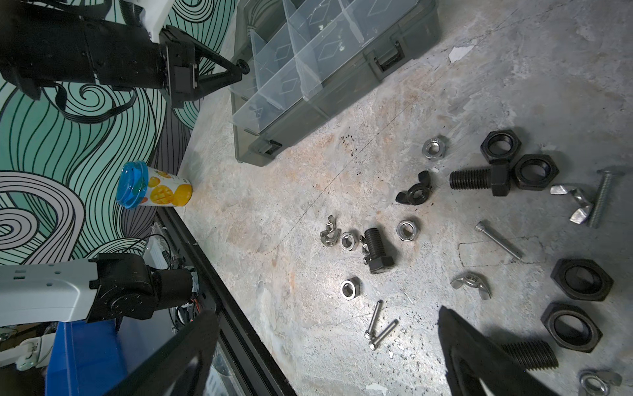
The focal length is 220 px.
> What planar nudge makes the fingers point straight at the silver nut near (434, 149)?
0.109 m to the right / 0.028 m up.
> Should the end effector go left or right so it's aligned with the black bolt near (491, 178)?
Right.
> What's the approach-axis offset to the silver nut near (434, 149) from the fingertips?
~0.154 m.
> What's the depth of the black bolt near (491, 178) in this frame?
~0.172 m.
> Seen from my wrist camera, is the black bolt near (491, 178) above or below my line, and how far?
0.023 m up.
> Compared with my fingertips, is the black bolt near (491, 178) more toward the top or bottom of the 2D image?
Top.
